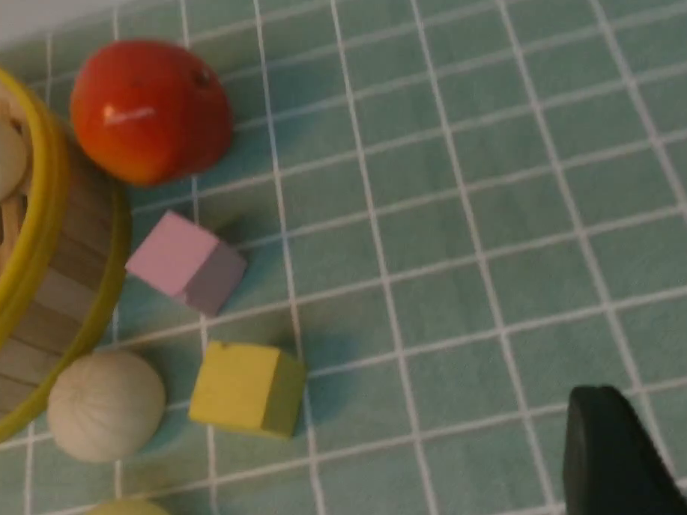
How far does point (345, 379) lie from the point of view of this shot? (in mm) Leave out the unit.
313

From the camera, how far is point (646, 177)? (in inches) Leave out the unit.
12.2

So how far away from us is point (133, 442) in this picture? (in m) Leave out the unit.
0.314

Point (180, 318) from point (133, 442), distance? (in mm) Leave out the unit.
67

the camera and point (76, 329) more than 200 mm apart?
Yes

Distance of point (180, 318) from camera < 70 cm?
Yes

